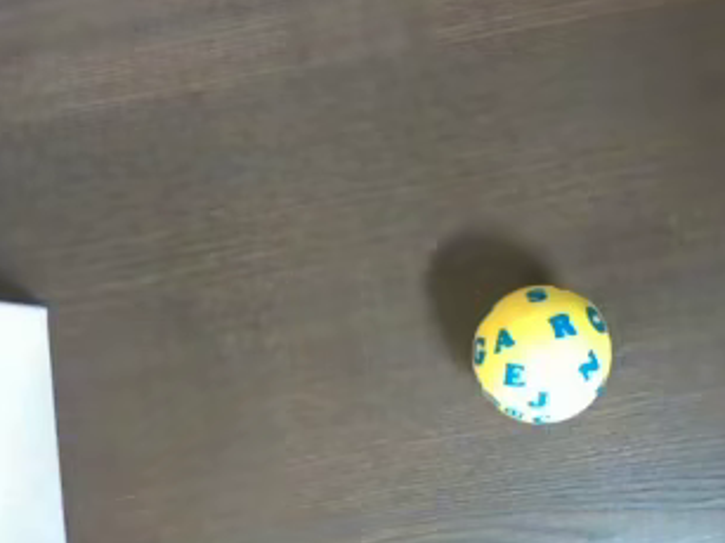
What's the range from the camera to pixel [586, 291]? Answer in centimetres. 40 cm
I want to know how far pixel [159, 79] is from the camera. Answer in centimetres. 42 cm
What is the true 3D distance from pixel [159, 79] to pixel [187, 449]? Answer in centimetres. 20 cm
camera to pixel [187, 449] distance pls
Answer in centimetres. 40 cm
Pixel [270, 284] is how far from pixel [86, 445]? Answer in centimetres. 13 cm
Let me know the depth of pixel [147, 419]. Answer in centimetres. 41 cm
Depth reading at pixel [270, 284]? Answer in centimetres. 41 cm
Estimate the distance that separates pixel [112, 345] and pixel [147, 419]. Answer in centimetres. 4 cm
